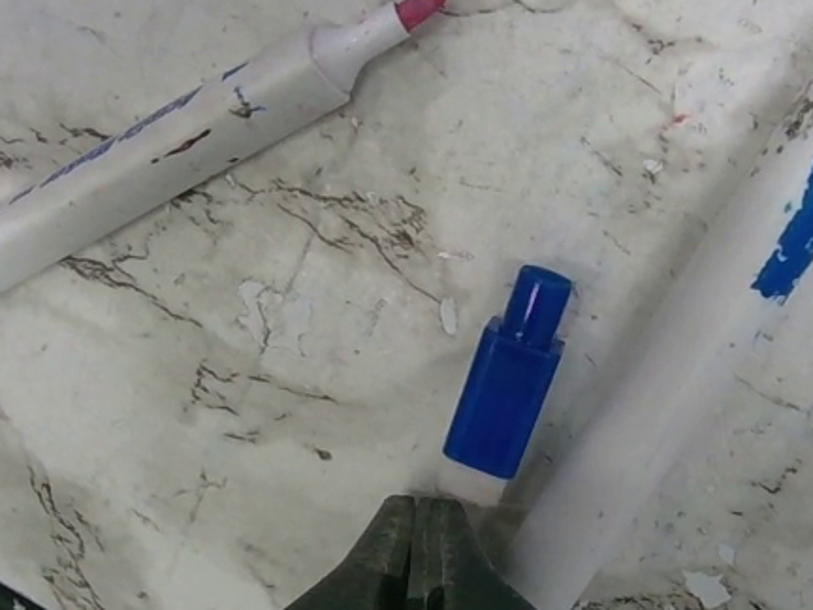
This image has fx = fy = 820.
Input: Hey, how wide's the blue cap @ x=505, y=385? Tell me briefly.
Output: In reality, the blue cap @ x=505, y=385 is 0.5 inches wide.
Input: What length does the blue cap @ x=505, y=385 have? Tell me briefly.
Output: The object referred to as the blue cap @ x=505, y=385 is roughly 1.4 inches long.
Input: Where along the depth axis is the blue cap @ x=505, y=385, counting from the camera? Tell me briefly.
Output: Along the camera's viewing axis, the blue cap @ x=505, y=385 is 5.2 inches out.
